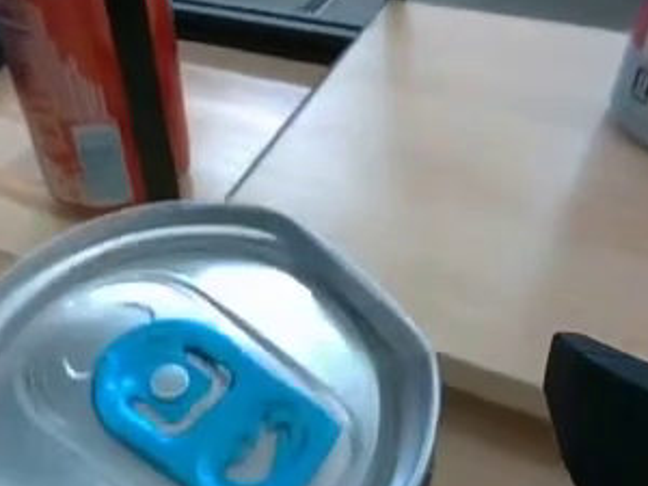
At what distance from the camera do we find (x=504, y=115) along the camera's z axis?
0.279 metres

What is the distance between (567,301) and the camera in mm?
210

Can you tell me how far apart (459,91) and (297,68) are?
124 millimetres

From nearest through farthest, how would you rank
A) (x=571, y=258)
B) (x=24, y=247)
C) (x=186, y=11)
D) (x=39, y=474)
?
1. (x=39, y=474)
2. (x=571, y=258)
3. (x=24, y=247)
4. (x=186, y=11)

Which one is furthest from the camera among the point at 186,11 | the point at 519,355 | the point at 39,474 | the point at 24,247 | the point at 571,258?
the point at 186,11

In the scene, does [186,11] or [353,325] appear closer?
[353,325]

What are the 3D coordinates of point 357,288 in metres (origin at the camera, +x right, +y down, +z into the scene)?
(0.004, 0.005, 0.087)

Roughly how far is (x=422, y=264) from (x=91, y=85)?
13.2cm

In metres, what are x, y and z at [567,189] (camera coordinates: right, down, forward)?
(0.079, -0.018, 0.246)

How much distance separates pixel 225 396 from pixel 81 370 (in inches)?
0.66

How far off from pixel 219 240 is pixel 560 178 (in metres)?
0.186

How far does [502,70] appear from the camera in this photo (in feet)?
0.995

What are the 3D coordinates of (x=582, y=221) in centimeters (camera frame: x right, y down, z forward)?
(8.0, -0.7, 23.4)

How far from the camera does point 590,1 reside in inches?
97.63

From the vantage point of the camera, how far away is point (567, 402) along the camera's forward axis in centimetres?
11.5

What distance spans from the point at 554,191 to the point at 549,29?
0.116 m

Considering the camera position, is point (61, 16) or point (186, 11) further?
point (186, 11)

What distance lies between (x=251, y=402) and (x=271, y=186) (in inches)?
6.89

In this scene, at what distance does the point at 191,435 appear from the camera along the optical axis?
7.2 cm

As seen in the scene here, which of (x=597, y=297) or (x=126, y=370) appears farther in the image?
(x=597, y=297)

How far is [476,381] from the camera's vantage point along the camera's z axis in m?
0.194

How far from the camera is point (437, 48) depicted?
31.9cm

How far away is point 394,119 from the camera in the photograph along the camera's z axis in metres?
0.277
